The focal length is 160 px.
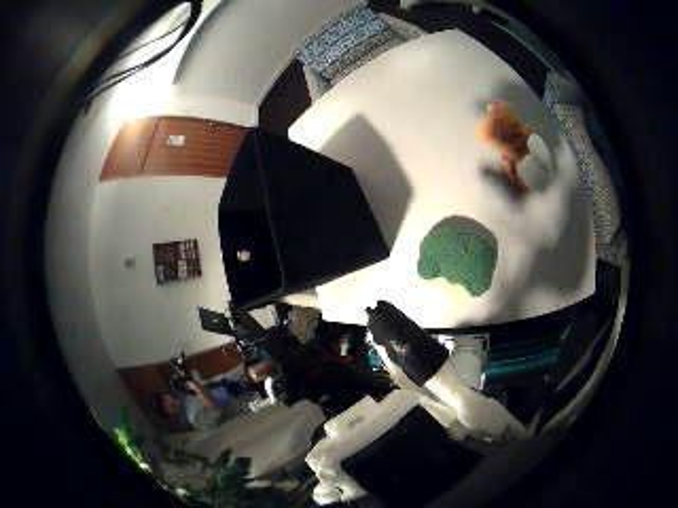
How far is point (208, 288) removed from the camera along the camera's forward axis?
1878 mm

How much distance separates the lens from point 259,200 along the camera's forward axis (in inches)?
16.02

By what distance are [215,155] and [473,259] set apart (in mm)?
3355

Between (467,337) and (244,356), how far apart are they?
4.480ft

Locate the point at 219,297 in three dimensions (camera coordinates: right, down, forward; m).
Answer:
(-1.706, 0.686, 1.971)

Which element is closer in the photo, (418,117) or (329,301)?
(418,117)

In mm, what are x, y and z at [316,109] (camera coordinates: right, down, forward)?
(-71, -534, 473)

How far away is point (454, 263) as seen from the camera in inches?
8.04

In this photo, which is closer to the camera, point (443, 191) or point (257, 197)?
point (443, 191)

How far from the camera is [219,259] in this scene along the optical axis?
2.064m

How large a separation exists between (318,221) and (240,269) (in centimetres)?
28.0

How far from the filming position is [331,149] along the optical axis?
449mm

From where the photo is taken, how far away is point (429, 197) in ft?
0.968

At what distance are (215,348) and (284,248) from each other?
2.713 m

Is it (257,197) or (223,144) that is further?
(223,144)

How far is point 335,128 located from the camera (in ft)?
1.407

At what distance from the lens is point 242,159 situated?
10.19 inches

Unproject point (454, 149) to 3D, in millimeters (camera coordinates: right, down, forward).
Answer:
(242, -207, 241)

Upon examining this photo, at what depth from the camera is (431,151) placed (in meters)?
0.274

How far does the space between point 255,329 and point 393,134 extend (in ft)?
4.088

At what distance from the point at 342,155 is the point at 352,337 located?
120.9cm

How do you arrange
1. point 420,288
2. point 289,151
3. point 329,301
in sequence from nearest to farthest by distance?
point 289,151 → point 420,288 → point 329,301

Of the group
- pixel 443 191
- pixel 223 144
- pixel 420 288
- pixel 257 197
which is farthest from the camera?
pixel 223 144
